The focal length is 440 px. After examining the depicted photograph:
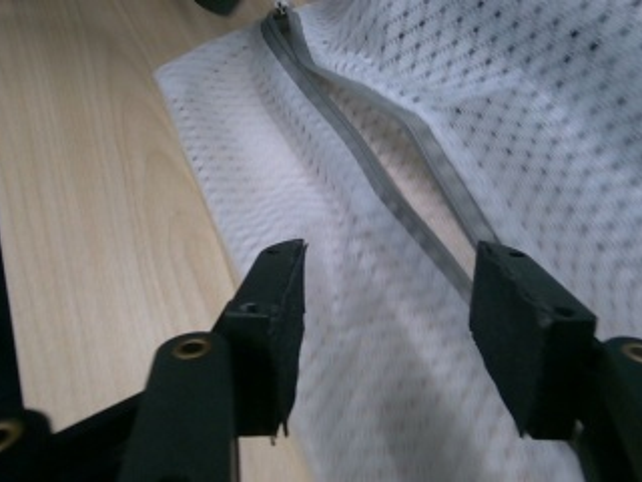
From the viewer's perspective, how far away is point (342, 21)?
8.18 inches

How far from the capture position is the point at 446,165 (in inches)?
6.42

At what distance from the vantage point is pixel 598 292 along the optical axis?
0.455 feet

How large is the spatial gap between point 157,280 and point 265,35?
0.135m

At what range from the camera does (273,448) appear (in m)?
0.134

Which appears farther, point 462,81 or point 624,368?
point 462,81

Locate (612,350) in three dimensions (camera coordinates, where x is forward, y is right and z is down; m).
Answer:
(0.065, 0.045, 0.017)

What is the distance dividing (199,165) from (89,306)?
2.78 inches

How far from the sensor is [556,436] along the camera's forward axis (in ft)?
0.240

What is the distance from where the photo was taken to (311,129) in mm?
188

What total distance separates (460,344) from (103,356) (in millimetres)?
123

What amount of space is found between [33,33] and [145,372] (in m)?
0.217

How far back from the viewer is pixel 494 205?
157 mm

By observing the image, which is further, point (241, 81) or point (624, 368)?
point (241, 81)

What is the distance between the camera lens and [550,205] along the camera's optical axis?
0.505 feet

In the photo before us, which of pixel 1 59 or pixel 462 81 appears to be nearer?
pixel 462 81

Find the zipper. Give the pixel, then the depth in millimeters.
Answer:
[374, 171], 169 millimeters

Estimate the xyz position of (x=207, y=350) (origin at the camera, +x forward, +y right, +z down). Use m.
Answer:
(0.068, -0.017, 0.017)

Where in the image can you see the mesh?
(624,121)
